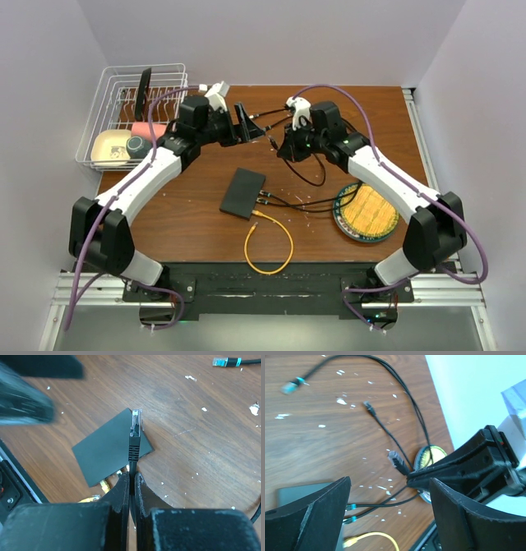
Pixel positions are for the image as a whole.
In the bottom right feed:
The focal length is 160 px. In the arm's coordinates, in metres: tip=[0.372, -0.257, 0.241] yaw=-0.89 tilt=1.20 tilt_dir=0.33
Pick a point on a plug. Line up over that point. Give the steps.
Plug: pixel (396, 460)
Spot straight below the gripper: (317, 486)
Error right in the image ≈ 0.035 m
Error up in the image ≈ 0.029 m
Image right, in the arm's axes = (cos(yaw), sin(yaw)) = (cos(-0.89), sin(-0.89)) = (0.629, -0.777)
Image up, in the arm's axes = (-sin(yaw), cos(yaw)) = (0.777, 0.629)
Move = error right · image right + error up · image up = 0.035 · (0.629, -0.777) + 0.029 · (0.777, 0.629) = (0.045, -0.009) m
New position = tip + move = (0.372, -0.257) + (0.045, -0.009) = (0.417, -0.266) m
Distance to move = √(0.045² + (-0.009)²) = 0.046 m
Already lined up (within 0.02 m)? 0.046 ≥ 0.02, so no
